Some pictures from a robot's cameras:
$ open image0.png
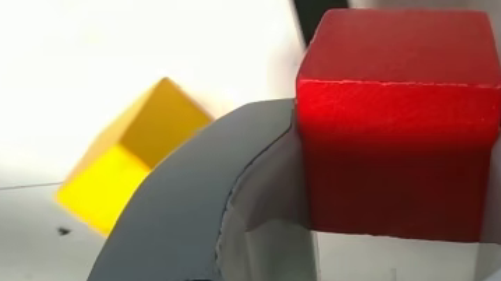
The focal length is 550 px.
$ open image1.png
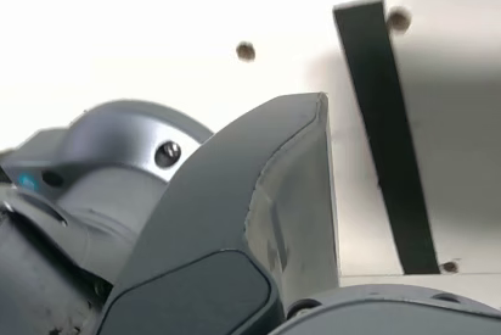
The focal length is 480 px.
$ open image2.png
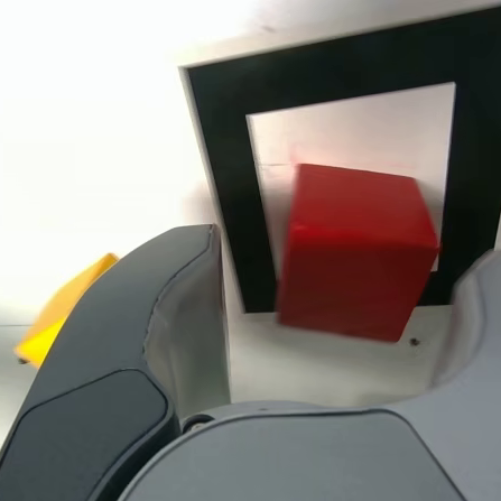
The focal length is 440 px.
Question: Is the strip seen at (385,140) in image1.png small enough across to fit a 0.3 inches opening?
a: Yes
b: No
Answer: b: No

